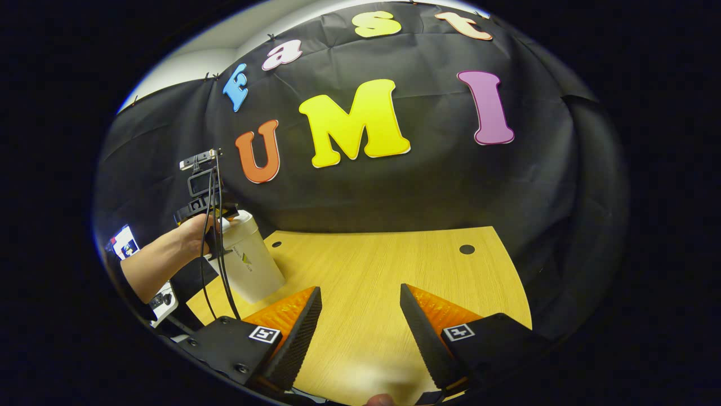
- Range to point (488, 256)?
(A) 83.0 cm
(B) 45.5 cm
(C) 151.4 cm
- B
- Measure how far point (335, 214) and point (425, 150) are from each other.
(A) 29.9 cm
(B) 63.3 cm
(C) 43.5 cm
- C
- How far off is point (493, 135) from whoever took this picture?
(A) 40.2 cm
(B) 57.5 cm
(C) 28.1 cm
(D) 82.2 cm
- A
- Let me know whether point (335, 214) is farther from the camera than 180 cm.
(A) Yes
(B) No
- B
